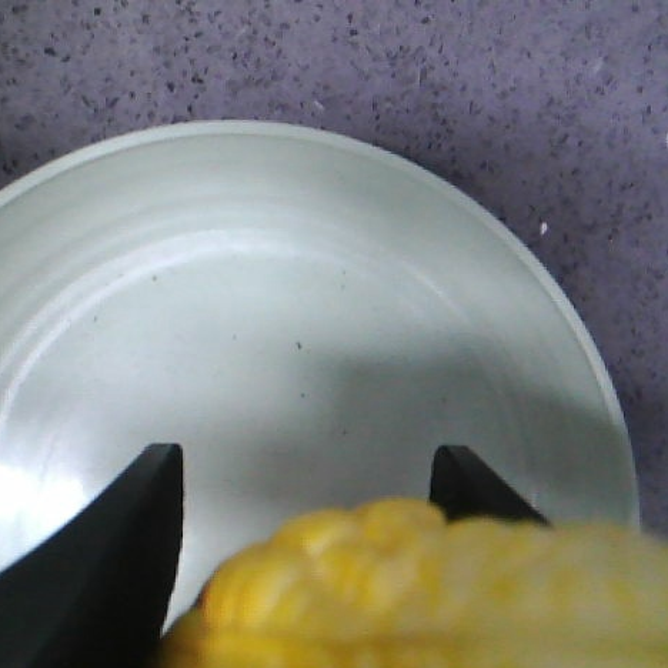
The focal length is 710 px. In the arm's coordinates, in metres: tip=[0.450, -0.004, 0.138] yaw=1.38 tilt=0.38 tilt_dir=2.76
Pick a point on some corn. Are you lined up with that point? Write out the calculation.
Corn: pixel (378, 593)
Where the gripper would land: (313, 497)
Error right in the picture ~ 0.003 m
Error up in the picture ~ 0.002 m
Picture right, in the arm's axes = (cos(yaw), sin(yaw)) = (cos(1.38), sin(1.38)) = (0.190, 0.982)
Picture up, in the arm's axes = (-sin(yaw), cos(yaw)) = (-0.982, 0.190)
Move = error right * picture right + error up * picture up = 0.003 * (0.190, 0.982) + 0.002 * (-0.982, 0.190) = (-0.001, 0.003) m
Goal = tip + move = (0.450, -0.004) + (-0.001, 0.003) = (0.449, -0.001) m
Length of the move = sqrt((-0.001)**2 + 0.003**2) = 0.003 m
Lined up (within 0.02 m)? 0.003 < 0.02, so yes
